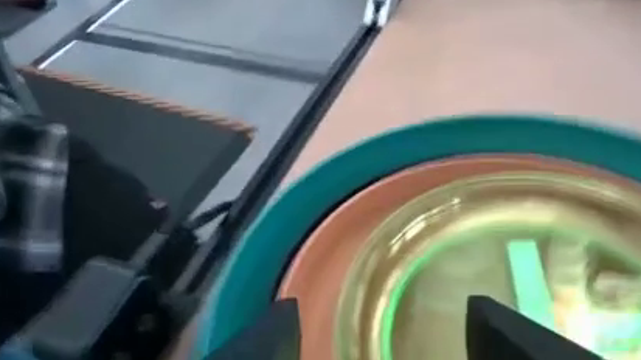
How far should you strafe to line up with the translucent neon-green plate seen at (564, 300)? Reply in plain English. Close to 3.1 inches right.
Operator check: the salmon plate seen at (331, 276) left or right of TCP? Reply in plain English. My answer: left.
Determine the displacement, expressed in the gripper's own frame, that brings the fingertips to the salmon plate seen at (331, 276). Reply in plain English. Move the gripper 0.5 inches left, 0.9 inches down and 3.3 inches forward.
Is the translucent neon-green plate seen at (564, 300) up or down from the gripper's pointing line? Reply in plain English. The gripper should go down.
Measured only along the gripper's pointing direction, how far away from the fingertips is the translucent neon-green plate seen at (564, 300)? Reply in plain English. The translucent neon-green plate seen at (564, 300): 3.2 inches.
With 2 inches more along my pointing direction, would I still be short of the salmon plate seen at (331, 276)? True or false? True
